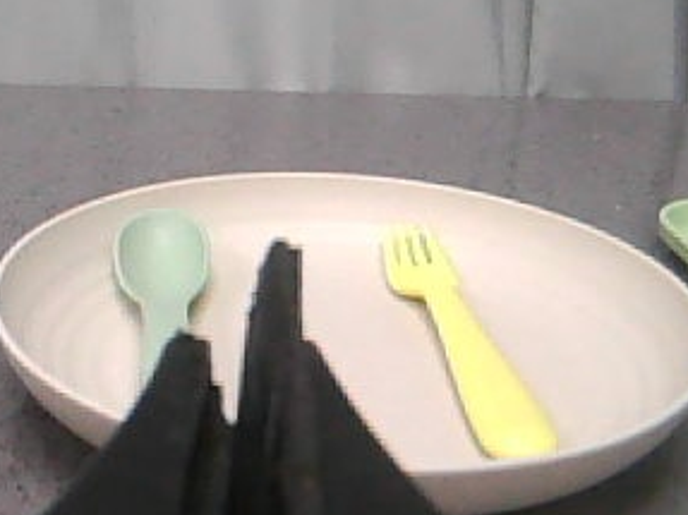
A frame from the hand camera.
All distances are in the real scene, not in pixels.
How much is the distance from the spot at pixel [588, 331] to the spot at pixel [478, 219]?
Answer: 0.076 m or so.
Please tell me the depth of the spot at pixel [507, 13] as seen from the camera.
Answer: Roughly 0.767 m.
Please tell me whether the spot at pixel [231, 370] or the spot at pixel [478, 219] is farther from the camera.
Answer: I'd go with the spot at pixel [478, 219].
Please give distance of the spot at pixel [224, 1] from the spot at pixel [507, 13].
Answer: My estimate is 0.185 m.
Does the spot at pixel [588, 331] fall at a range of less than 0.3 m from the camera?
Answer: no
Compared with the spot at pixel [224, 1], is the spot at pixel [622, 377] farther from the camera?
Answer: no
